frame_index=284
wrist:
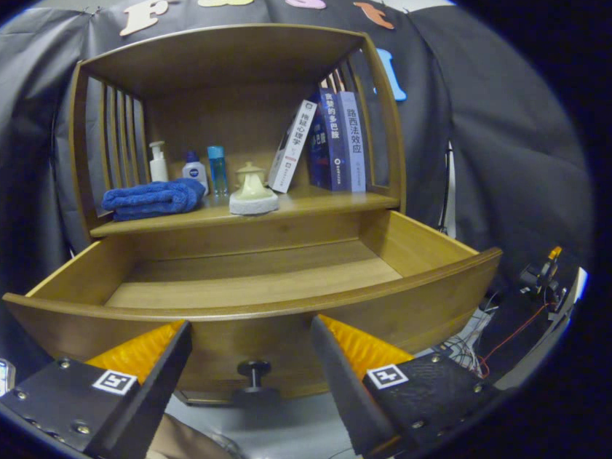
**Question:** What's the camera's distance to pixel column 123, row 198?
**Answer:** Its depth is about 0.323 metres.

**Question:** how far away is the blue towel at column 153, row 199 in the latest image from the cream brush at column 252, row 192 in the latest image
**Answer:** It's about 0.180 metres.

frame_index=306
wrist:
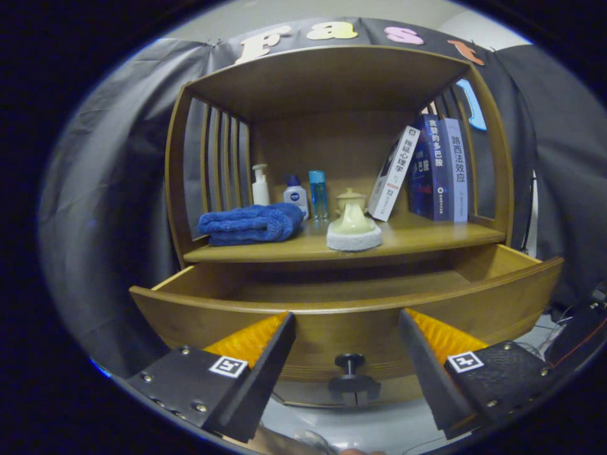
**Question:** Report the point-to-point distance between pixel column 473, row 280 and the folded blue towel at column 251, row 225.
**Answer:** Straight line: 0.415 metres.

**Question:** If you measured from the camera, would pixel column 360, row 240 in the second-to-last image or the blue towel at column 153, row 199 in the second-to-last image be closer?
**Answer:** Pretty sure it's the blue towel at column 153, row 199 in the second-to-last image.

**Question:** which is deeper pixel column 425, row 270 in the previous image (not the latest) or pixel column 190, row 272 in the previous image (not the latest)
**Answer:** That's pixel column 190, row 272 in the previous image (not the latest).

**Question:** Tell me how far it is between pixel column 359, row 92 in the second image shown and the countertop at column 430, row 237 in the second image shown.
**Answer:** They're about 0.442 metres apart.

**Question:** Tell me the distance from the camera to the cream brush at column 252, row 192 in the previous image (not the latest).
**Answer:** I'd say 0.332 metres.

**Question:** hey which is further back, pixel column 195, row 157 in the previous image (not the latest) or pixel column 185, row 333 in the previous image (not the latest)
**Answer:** Pixel column 195, row 157 in the previous image (not the latest), by depth.

